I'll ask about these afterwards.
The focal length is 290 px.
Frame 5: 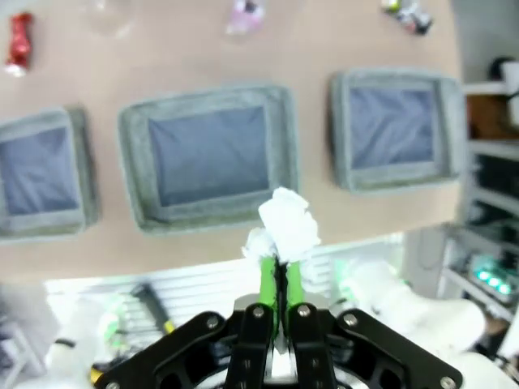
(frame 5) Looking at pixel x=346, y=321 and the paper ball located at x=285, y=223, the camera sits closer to pixel x=346, y=321.
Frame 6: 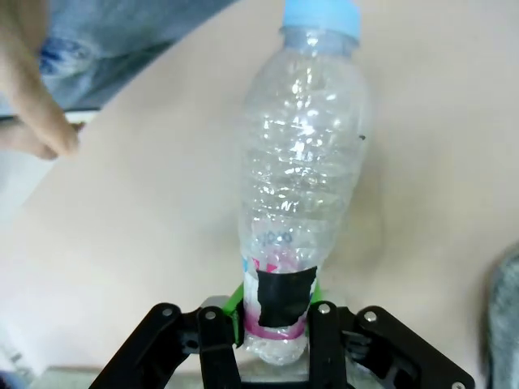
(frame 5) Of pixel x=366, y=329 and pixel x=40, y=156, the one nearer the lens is pixel x=366, y=329.
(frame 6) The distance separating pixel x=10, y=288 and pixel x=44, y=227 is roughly 23.8 centimeters.
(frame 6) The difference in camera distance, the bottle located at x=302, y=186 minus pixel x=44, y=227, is -19.6 centimeters.
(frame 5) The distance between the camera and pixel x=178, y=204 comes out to 53.8 centimeters.
